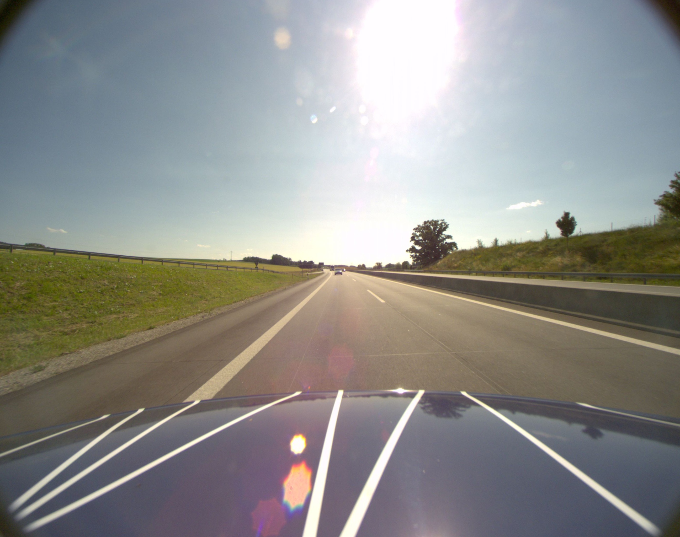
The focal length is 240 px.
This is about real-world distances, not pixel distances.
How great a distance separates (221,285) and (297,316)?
13.5m

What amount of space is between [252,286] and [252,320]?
1701 centimetres

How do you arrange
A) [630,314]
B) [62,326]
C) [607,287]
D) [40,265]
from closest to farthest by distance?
[630,314]
[62,326]
[40,265]
[607,287]

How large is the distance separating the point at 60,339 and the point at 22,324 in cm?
122

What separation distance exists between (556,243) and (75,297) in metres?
47.2

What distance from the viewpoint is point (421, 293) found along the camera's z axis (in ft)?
46.9

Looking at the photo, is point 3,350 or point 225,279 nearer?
point 3,350

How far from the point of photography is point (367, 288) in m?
18.4

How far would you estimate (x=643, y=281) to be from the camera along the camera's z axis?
19.1 metres

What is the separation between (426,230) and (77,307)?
8012cm

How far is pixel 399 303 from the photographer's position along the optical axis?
411 inches

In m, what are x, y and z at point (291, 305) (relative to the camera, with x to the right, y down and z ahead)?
(-2.33, 1.60, 11.17)

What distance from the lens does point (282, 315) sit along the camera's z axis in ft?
28.6

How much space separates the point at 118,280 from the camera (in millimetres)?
12067

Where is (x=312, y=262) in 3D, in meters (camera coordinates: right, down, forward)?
(-6.85, -2.13, 56.04)

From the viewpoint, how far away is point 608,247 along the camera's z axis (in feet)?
84.4

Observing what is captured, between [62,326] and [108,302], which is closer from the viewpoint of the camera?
[62,326]

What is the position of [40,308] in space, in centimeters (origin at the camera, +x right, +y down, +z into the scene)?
(-1011, 126, 801)

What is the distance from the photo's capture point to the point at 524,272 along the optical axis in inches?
1066

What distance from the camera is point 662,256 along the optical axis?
19.9 meters

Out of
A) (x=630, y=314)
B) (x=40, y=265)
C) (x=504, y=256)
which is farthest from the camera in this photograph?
(x=504, y=256)

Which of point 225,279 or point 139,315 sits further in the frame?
point 225,279

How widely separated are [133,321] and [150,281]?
209 inches
